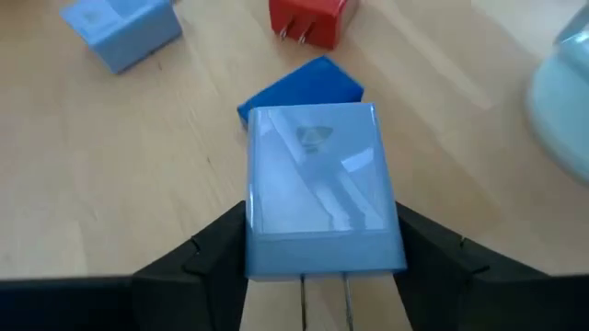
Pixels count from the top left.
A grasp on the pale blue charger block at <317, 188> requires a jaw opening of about 4.2 cm.
